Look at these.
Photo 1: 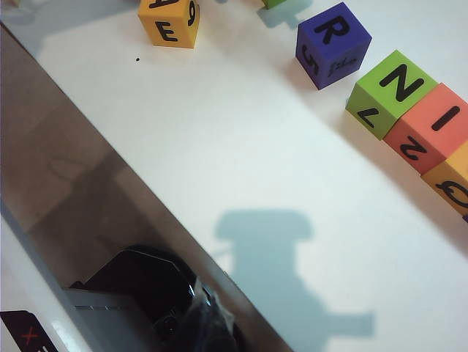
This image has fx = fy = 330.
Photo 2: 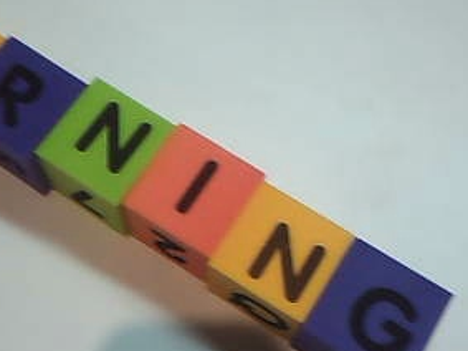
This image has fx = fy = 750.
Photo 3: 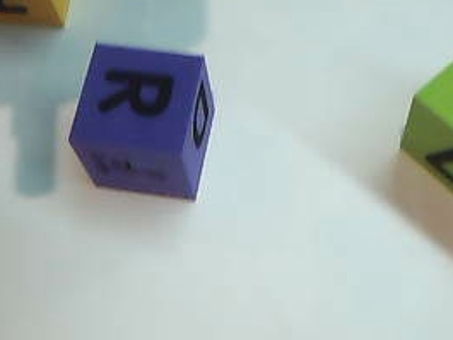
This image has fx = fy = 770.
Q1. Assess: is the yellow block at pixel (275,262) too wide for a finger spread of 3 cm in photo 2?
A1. yes

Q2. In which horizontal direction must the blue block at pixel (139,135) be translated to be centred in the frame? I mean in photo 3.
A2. right

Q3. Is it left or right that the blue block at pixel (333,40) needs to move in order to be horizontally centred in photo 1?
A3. left

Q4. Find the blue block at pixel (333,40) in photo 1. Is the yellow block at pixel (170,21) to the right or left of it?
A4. left

